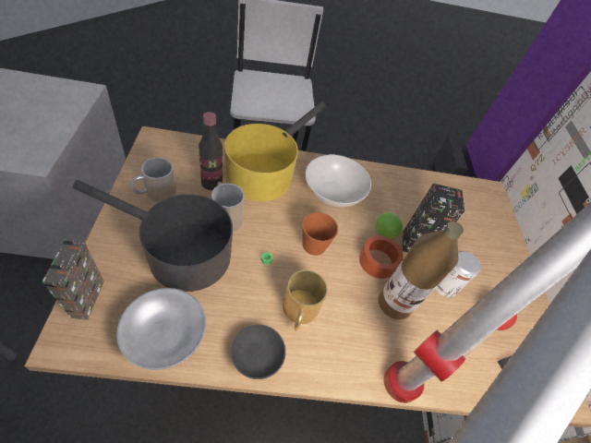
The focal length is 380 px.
How far away does the mug at 156,185 sit from the point where this was shot?
Answer:
about 96.9 centimetres
How far back from the lens is the bowl at 338,180?
Answer:
about 116.3 centimetres
If you measured from the camera, would pixel 101,172 or the pot at 263,157 be closer?
Answer:
the pot at 263,157
How much extra distance from the camera does pixel 335,149 have compared with pixel 99,392?
Answer:
about 109.2 centimetres
How much greater is the camera distance to pixel 269,35 than to pixel 216,369?
Answer:
about 122.5 centimetres
How far back from the lens is pixel 120,336?
Answer:
about 75.7 centimetres
